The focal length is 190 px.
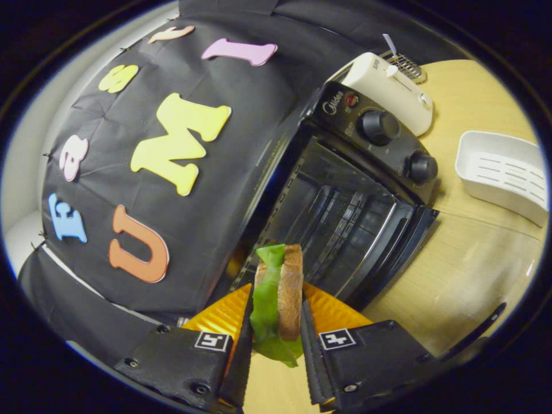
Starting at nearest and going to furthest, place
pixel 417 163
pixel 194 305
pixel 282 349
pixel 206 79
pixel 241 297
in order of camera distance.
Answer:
pixel 282 349
pixel 241 297
pixel 417 163
pixel 206 79
pixel 194 305

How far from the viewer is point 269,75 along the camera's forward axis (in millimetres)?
471

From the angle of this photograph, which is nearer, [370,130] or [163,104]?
[370,130]

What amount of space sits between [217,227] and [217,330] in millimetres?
520

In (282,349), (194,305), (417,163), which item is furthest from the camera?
(194,305)

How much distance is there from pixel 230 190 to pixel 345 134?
0.471 metres

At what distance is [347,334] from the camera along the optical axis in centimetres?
6.1

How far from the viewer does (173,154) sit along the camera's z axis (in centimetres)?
52.5

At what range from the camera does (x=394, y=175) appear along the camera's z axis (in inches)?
5.76

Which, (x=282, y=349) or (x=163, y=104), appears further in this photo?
(x=163, y=104)

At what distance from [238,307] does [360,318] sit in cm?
7.6

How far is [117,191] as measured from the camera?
511 millimetres

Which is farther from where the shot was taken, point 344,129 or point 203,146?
point 203,146

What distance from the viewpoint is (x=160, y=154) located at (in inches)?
20.45

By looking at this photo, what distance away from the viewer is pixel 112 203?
1.669 ft

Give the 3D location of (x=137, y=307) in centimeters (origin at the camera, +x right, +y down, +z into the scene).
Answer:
(-63.9, 52.8, 54.3)

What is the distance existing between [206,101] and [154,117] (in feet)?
0.682

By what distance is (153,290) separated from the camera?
559 mm

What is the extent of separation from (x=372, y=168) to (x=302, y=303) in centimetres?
13.9

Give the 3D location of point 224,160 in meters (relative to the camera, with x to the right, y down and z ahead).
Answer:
(-0.158, -0.165, 0.539)

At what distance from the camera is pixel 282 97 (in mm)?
497

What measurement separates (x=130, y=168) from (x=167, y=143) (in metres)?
0.189

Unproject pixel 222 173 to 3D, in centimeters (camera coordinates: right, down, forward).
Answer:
(-16.4, -11.7, 54.6)
